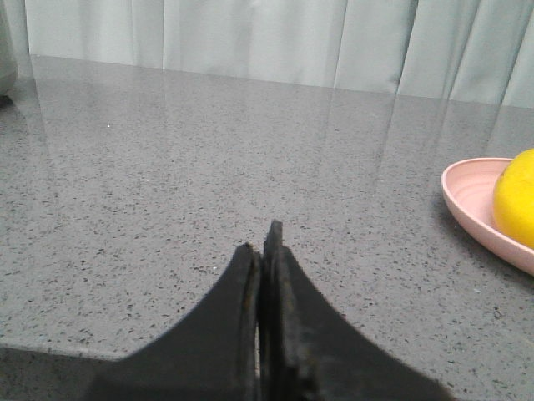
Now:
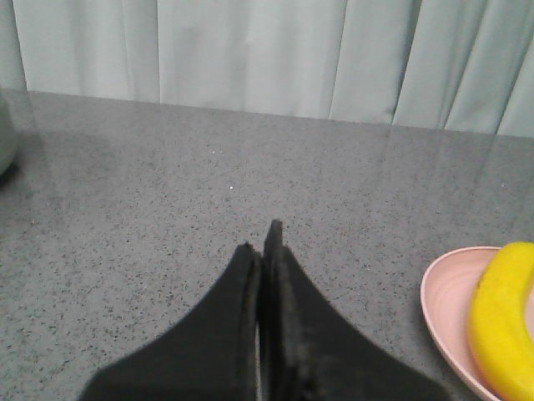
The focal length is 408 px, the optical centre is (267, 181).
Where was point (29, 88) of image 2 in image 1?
[32, 52]
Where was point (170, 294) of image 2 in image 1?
[174, 186]
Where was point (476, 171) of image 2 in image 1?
[485, 126]
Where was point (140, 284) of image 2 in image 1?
[142, 178]
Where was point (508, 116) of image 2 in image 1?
[512, 87]
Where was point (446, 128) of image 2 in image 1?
[451, 97]
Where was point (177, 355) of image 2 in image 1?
on the gripper
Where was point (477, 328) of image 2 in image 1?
[506, 203]
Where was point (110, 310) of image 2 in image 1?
[109, 193]
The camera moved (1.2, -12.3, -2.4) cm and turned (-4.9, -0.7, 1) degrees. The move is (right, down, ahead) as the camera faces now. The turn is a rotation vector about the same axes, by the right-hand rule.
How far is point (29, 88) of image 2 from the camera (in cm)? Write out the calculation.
Match in image 1: (32, 52)
Lens distortion: small
Corrected for the turn = (32, 52) rotated by (4.9, 0.7, -1) degrees = (29, 18)
Disparity in y = 18 - 88 = -70 px
Pixels from centre = 18 - 181 = -163 px
Depth = (focal length * move down - pixels from centre * move ahead) / disparity = (408 * (-12.3) - (-163) * (-2.4)) / (-70) = (-5018.4 - 391.2) / (-70) = -5409.6 / (-70) = 77.3 cm
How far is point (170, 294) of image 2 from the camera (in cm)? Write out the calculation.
Match in image 1: (174, 186)
Lens distortion: small
Corrected for the turn = (174, 186) rotated by (4.9, 0.7, -1) degrees = (179, 153)
Disparity in y = 153 - 294 = -141 px
Pixels from centre = 153 - 181 = -28 px
Depth = (focal length * move down - pixels from centre * move ahead) / disparity = (408 * (-12.3) - (-28) * (-2.4)) / (-141) = (-5018.4 - 67.2) / (-141) = -5085.6 / (-141) = 36.1 cm
